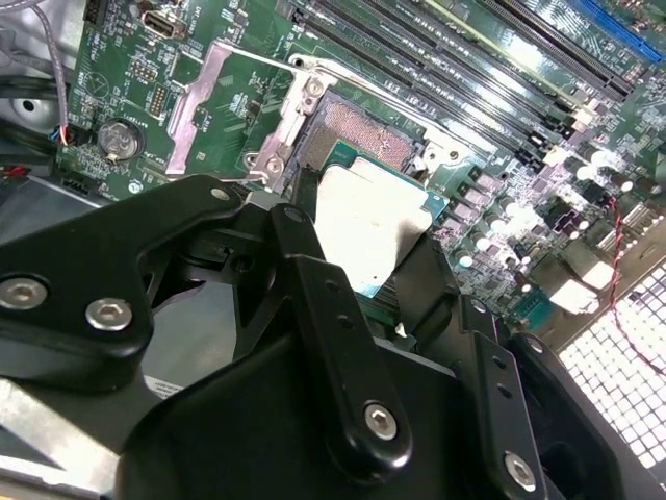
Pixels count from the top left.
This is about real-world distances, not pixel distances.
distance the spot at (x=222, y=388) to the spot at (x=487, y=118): 8 in
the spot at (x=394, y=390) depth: 3 in
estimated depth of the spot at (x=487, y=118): 8 in
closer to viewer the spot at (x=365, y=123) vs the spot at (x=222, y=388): The spot at (x=222, y=388)
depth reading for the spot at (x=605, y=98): 8 in
